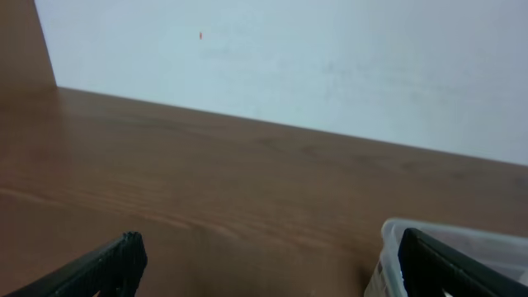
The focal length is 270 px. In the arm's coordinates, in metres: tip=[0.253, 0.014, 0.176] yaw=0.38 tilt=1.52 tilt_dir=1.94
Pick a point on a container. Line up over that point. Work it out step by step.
Container: at (499, 250)
Spot straight below the gripper: below the image
Error right in the image ≈ 0.239 m
Error up in the image ≈ 0.106 m
Image right, in the arm's axes = (cos(yaw), sin(yaw)) = (cos(0.38), sin(0.38)) = (0.929, 0.371)
Image up, in the arm's axes = (-sin(yaw), cos(yaw)) = (-0.371, 0.929)
Move = error right × image right + error up × image up = 0.239 × (0.929, 0.371) + 0.106 × (-0.371, 0.929) = (0.183, 0.187) m
Target = tip + move = (0.253, 0.014) + (0.183, 0.187) = (0.436, 0.201) m
Distance to move = √(0.183² + 0.187²) = 0.262 m
Lined up already (within 0.02 m)? 0.262 ≥ 0.02, so no
